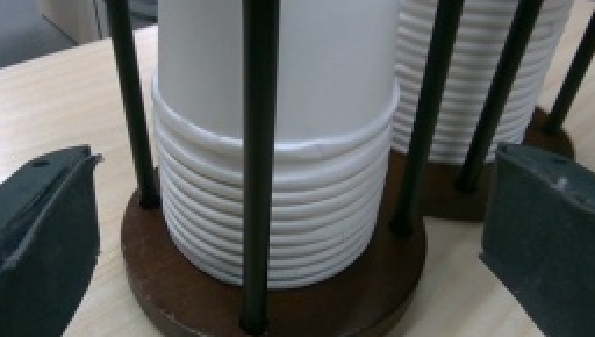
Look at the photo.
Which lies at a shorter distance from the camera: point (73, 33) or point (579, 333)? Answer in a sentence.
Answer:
That would be point (579, 333).
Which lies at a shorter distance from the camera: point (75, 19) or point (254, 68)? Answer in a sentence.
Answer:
That would be point (254, 68).
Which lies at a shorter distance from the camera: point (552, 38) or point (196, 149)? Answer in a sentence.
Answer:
That would be point (196, 149).
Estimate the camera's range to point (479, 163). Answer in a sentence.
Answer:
That's 0.190 m.
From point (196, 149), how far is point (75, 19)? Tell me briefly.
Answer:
Best guess: 1.658 m.
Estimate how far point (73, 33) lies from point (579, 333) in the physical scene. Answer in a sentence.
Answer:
The distance is about 1.810 m.
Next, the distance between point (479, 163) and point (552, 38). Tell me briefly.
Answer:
0.052 m
